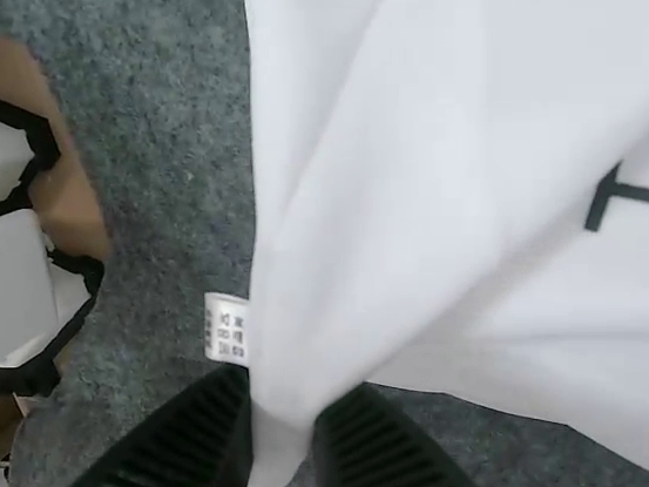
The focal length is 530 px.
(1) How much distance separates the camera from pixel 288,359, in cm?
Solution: 11.7 centimetres
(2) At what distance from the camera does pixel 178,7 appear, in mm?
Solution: 146 millimetres
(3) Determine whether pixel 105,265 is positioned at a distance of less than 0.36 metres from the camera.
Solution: Yes
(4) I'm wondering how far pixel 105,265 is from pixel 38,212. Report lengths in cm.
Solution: 3.2 centimetres
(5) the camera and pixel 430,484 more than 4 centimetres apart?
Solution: Yes
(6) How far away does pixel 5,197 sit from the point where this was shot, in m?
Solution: 0.176 metres
